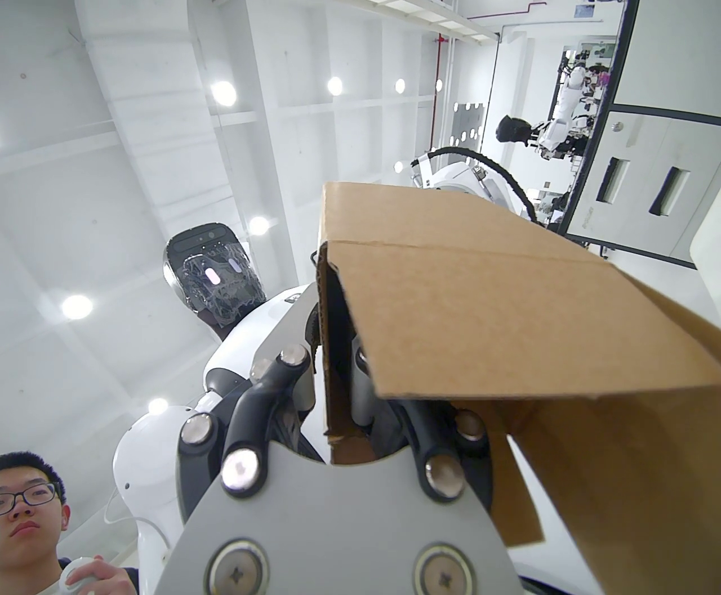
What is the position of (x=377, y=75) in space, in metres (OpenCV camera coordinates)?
(0.510, -3.897, 4.750)

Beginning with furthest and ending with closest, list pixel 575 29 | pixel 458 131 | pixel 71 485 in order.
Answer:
1. pixel 458 131
2. pixel 575 29
3. pixel 71 485

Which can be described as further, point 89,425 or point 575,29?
point 575,29

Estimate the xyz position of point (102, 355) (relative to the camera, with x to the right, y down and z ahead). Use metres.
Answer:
(-2.666, 0.714, 2.841)

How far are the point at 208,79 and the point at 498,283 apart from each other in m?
4.255

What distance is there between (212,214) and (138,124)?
3.492 ft

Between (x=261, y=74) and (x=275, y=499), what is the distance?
4387 millimetres

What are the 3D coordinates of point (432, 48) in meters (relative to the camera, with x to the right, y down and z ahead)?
(1.786, -5.168, 5.455)

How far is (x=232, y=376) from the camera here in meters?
0.367

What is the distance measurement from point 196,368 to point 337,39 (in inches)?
214.10

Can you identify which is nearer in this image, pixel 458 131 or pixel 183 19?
pixel 183 19

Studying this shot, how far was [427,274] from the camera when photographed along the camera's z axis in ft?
0.294

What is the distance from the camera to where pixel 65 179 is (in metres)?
2.253

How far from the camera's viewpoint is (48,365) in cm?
251.4

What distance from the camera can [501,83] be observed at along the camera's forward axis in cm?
527.6

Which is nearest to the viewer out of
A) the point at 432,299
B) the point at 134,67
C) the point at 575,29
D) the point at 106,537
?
the point at 432,299

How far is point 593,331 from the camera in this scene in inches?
2.96

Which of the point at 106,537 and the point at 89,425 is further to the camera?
the point at 106,537

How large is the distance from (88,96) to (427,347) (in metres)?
3.610

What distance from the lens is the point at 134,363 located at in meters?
3.121

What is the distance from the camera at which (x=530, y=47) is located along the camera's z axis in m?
4.739

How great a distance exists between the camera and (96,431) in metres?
2.987

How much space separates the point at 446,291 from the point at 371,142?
19.054 feet
